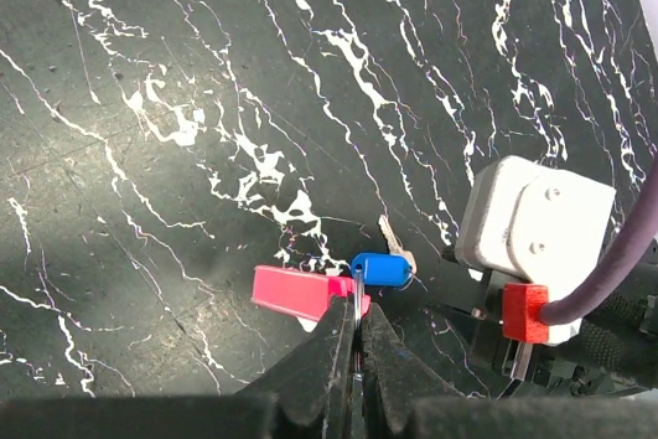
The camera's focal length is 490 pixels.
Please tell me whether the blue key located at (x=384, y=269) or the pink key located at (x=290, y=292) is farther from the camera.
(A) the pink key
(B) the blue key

B

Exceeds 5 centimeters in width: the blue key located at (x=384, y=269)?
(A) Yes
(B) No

B

